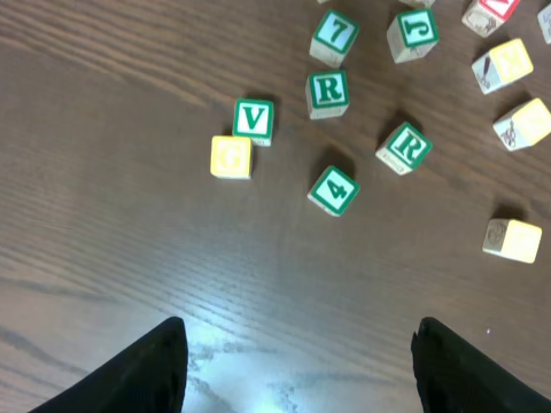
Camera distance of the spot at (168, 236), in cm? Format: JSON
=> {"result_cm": 32.4}
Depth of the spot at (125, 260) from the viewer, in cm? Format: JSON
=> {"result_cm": 32.4}
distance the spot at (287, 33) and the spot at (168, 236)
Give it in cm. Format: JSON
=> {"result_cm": 20.6}
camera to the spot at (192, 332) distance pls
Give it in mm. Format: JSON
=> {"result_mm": 323}
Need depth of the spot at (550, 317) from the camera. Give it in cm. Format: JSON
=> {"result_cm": 32.2}
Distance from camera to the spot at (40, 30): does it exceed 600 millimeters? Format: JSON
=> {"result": false}
